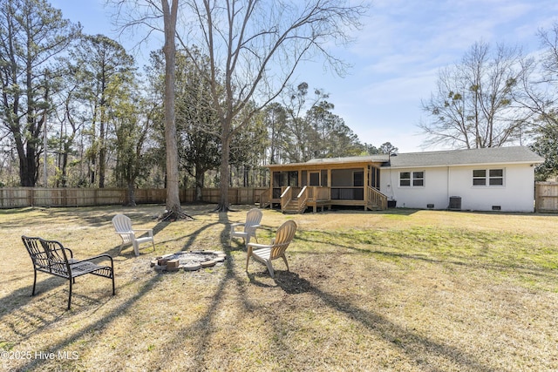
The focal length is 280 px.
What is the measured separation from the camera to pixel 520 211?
14.5 metres

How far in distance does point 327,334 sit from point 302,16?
1609 cm

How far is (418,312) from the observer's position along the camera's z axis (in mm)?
3318

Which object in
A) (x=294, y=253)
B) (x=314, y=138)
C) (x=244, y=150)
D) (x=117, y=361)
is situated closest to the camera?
(x=117, y=361)

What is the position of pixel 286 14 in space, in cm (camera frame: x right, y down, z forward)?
(39, -914, 1505)

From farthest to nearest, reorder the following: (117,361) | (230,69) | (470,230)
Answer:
(230,69), (470,230), (117,361)

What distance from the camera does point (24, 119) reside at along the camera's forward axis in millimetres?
21750

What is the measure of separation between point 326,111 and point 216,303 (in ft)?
112

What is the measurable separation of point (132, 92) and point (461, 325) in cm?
2474

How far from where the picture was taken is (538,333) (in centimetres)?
284

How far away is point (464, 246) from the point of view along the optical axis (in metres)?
6.72

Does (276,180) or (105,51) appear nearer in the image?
(276,180)

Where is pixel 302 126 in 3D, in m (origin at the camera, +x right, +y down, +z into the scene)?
(2.82, -6.96, 33.22)

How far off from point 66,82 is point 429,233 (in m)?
28.9

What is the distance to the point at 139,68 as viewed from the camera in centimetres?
2489

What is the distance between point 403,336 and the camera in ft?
9.14

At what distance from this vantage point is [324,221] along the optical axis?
36.7 ft

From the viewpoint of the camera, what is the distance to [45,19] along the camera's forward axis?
21.7m

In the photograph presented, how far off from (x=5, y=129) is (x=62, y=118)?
545 centimetres

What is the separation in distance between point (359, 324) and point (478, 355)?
1040 millimetres

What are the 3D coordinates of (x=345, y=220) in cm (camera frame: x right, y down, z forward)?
(268, 140, 1137)

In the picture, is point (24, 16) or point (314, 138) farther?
point (314, 138)

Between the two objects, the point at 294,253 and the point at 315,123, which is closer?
the point at 294,253
